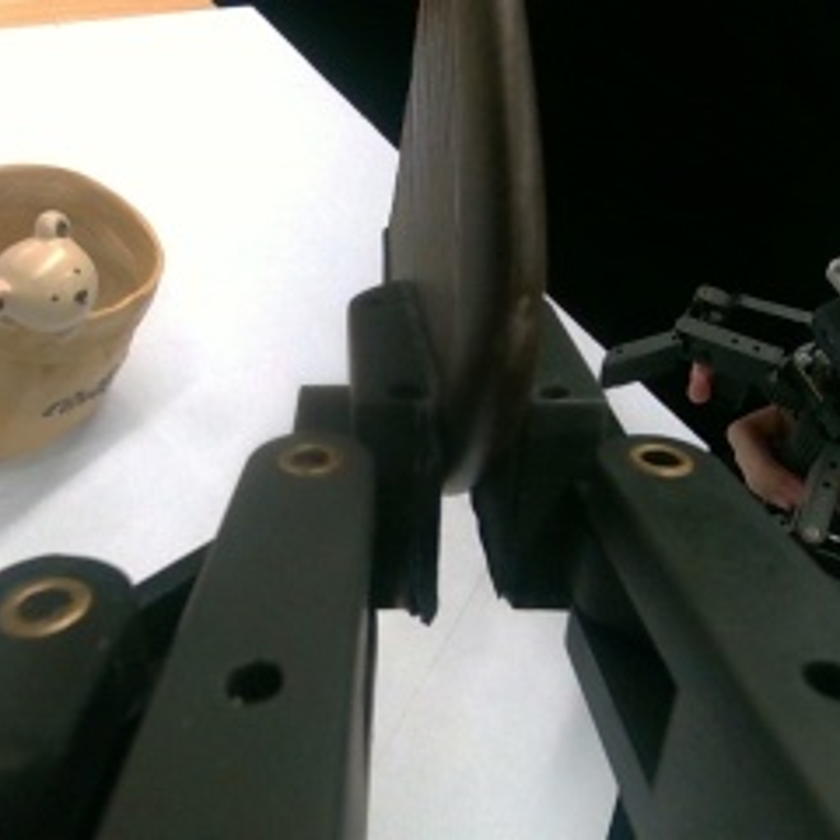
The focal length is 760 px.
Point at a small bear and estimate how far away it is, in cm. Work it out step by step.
Pixel: (36, 278)
Opposite edges: (8, 322), (80, 250)
Span in the image = √((80 − 8)² + (322 − 250)²) = 102 px
True span ≈ 2.8 cm
Depth = focal length × true span ÷ span in the image = 760 × 2.8 ÷ 102 = 20.9 cm
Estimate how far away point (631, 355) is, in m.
0.37
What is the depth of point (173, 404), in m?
0.34
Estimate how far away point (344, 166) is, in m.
0.53
